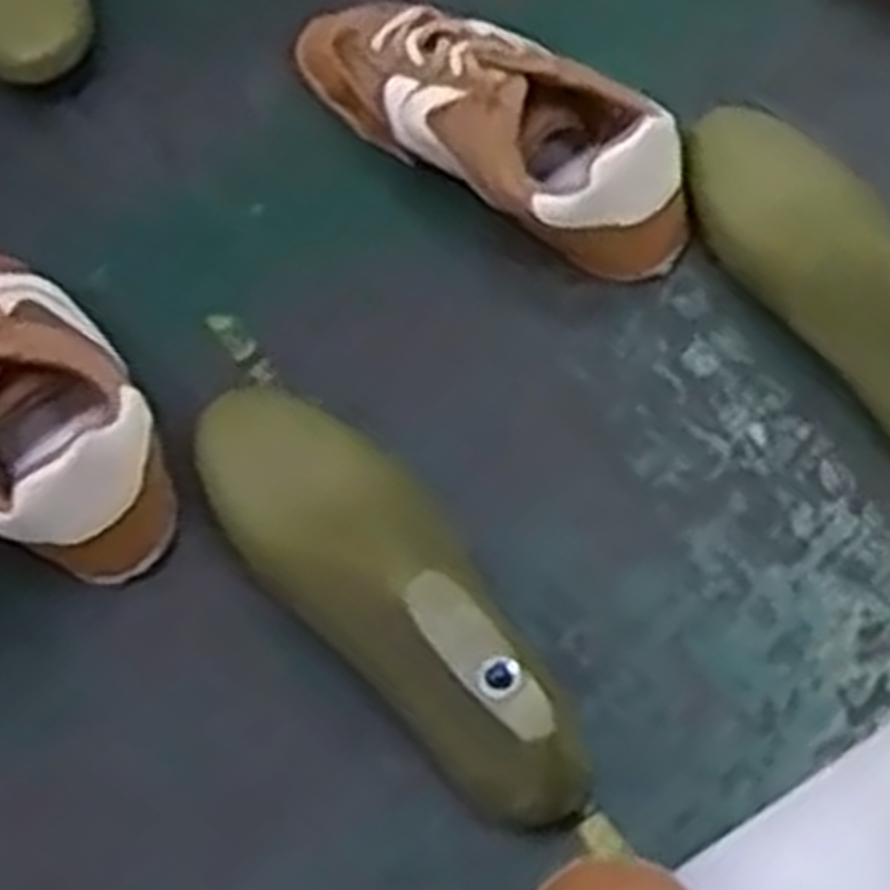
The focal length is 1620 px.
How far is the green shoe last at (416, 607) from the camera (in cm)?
69.1
